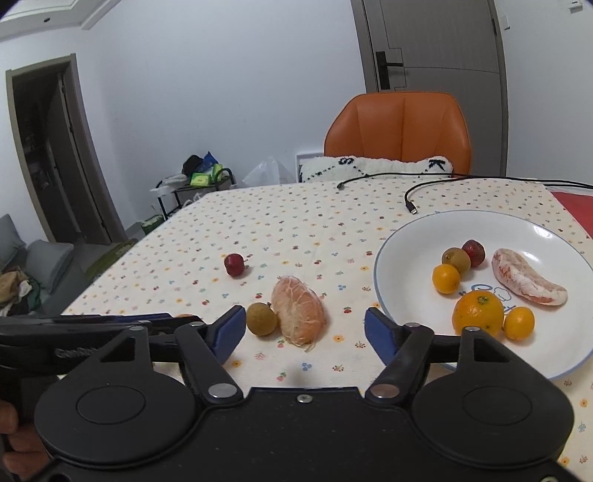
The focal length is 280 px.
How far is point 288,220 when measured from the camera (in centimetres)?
39.1

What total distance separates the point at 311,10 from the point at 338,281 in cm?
168.5

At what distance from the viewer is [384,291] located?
0.612 feet

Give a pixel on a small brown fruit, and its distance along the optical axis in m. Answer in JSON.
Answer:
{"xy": [261, 319], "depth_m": 0.204}

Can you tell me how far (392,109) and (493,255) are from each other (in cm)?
71.1

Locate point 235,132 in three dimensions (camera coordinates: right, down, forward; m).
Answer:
(-0.470, -0.764, 1.736)

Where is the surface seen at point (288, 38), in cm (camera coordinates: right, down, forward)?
(-9.7, -123.8, 131.8)

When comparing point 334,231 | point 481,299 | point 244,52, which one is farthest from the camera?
point 244,52

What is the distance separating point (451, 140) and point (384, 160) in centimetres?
20.5

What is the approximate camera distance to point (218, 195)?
0.566m

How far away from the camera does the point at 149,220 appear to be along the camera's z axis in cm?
198.3

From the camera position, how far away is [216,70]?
1519 millimetres

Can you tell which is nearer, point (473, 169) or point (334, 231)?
point (334, 231)

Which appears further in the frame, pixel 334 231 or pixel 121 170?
pixel 121 170

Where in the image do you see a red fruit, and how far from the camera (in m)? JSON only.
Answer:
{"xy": [234, 264], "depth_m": 0.286}

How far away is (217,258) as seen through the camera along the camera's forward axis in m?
0.334

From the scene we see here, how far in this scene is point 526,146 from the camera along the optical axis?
3.352 feet

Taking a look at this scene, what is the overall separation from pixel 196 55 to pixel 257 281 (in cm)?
192.9

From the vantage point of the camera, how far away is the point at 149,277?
1.053ft
